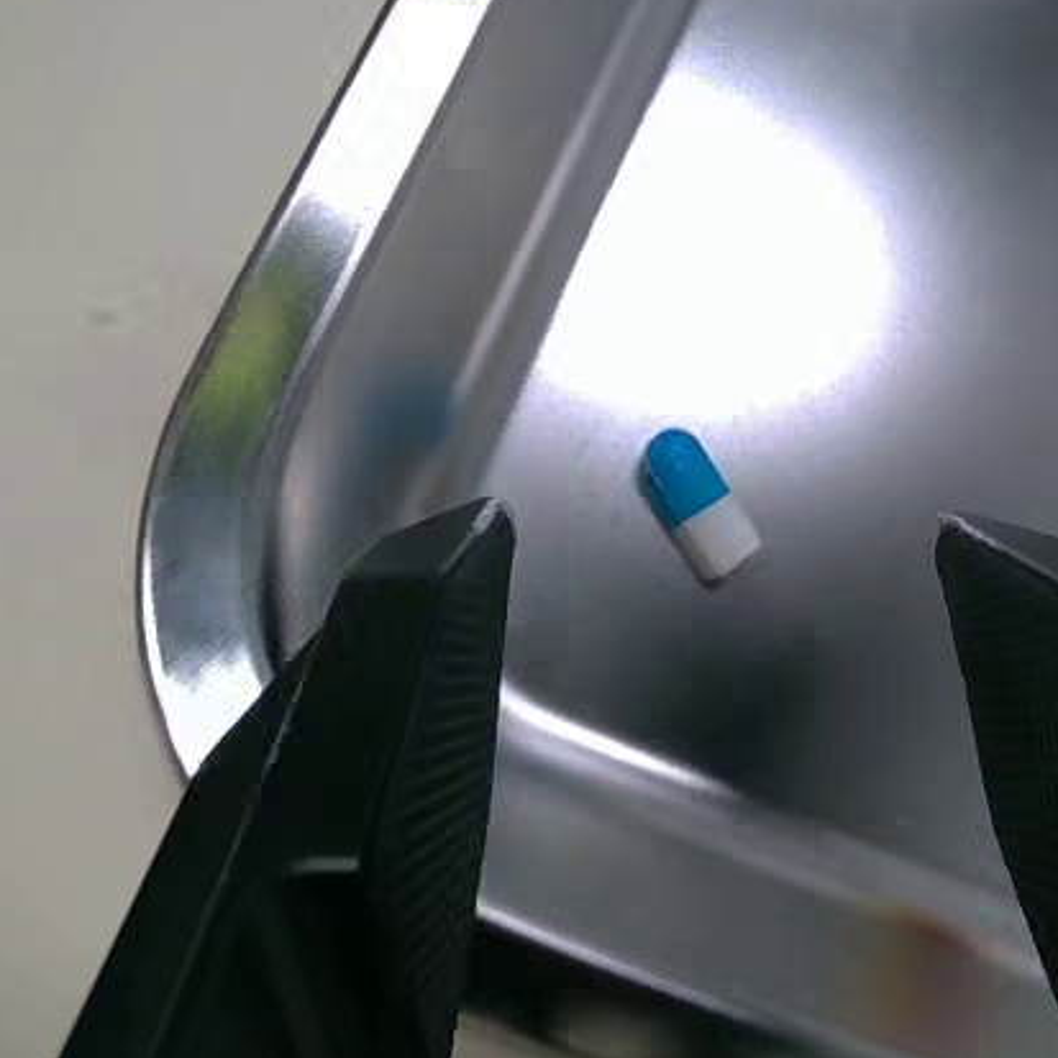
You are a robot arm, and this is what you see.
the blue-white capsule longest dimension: 1.9 cm
